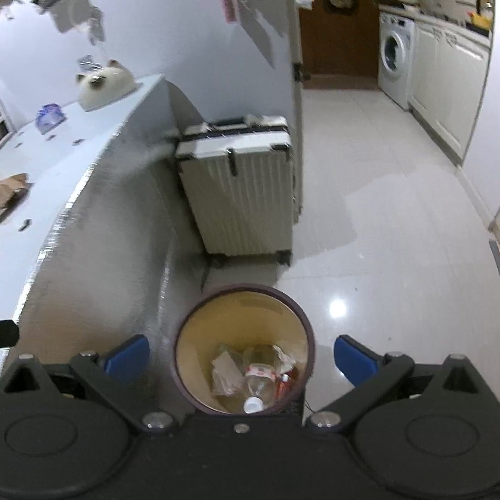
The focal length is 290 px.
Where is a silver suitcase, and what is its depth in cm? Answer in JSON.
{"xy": [236, 165], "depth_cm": 79.2}
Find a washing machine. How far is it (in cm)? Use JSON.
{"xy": [394, 73], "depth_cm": 177.4}
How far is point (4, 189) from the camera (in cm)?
38.5
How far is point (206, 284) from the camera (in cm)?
115.6
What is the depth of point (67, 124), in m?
0.628
